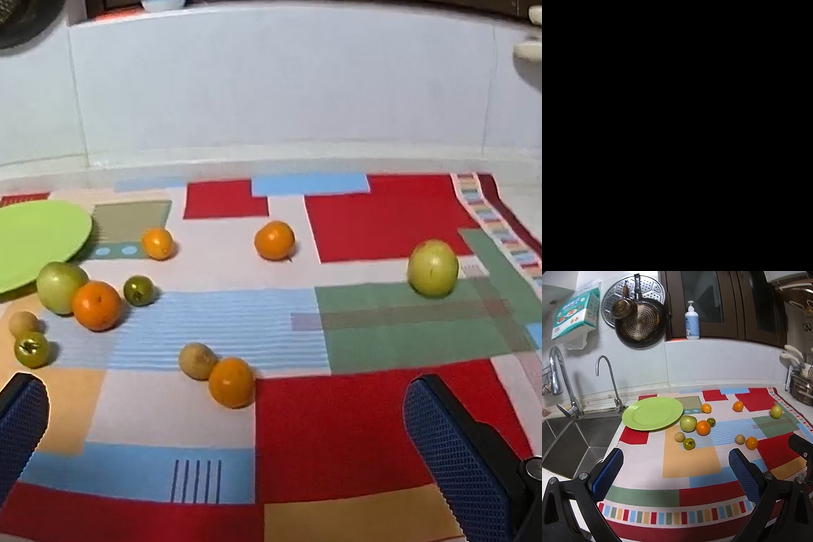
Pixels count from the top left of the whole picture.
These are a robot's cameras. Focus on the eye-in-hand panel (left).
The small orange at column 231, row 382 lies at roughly 27.6 cm from the camera.
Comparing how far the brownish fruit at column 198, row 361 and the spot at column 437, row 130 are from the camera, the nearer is the brownish fruit at column 198, row 361.
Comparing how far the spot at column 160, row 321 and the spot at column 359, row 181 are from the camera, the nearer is the spot at column 160, row 321.
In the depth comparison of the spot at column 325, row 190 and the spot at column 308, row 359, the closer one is the spot at column 308, row 359.
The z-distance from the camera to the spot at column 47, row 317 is 35.7 cm.
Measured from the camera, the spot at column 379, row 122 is 56.6 cm away.
